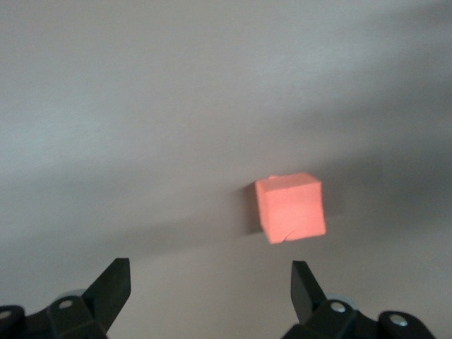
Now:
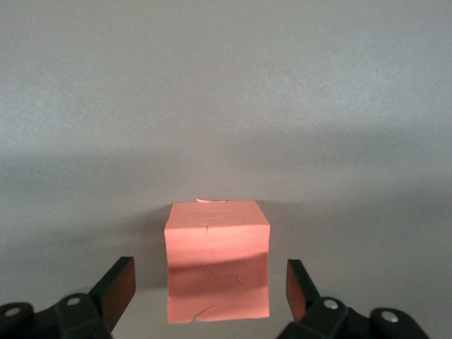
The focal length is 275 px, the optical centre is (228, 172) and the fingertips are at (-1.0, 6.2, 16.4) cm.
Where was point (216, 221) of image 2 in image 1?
[290, 184]
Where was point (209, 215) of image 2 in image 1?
[283, 182]
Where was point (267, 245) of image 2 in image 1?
[320, 193]
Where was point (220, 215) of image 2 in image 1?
[290, 181]
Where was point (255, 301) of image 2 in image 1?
[317, 225]
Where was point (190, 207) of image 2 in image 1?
[268, 181]
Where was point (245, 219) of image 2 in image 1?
[305, 181]
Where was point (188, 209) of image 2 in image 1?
[268, 182]
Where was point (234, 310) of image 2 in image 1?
[306, 231]
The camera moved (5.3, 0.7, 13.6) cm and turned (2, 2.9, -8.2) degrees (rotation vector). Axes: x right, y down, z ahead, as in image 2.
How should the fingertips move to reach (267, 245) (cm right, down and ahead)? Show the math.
Match in image 1: (320, 193)
Lens distortion: small, but the shift is too small to rely on once the turn is undone
Depth ≈ 16.0 cm
Right of the camera = (x - centre x) × depth / focal length = (267 - 228) × 16.0 / 275 = 2.3 cm
Down from the camera = (y - centre y) × depth / focal length = (245 - 172) × 16.0 / 275 = 4.2 cm
Offset = (right, down, depth) - fingertips = (2.3, 4.2, 16.0) - (-1.0, 6.2, 16.4) = (3.3, -2.0, -0.4) cm
If I closed now, would that point be between the fingertips? no
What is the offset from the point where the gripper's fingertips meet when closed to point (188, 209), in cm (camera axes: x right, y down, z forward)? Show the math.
Match in image 1: (268, 182)
Lens distortion: small
Without the rotation = (268, 182) rotated by (-2, -2.9, 8.2) degrees = (251, 196)
Disparity in x = 251 - 188 = 63 px
Pixels from centre = 251 - 228 = 23 px
Depth = (focal length × move right - pixels from centre × move ahead) / disparity = (275 × 5.3 - 23 × 13.6) / 63 = (1457.5 - 312.8) / 63 = 1144.7 / 63 = 18.2 cm
Right of the camera = (x - centre x) × depth / focal length = (188 - 228) × 18.2 / 275 = -2.6 cm
Down from the camera = (y - centre y) × depth / focal length = (209 - 172) × 18.2 / 275 = 2.4 cm
Offset = (right, down, depth) - fingertips = (-2.6, 2.4, 18.2) - (-1.0, 6.2, 16.4) = (-1.6, -3.8, 1.8) cm
If I closed now, would that point be between the fingertips? no
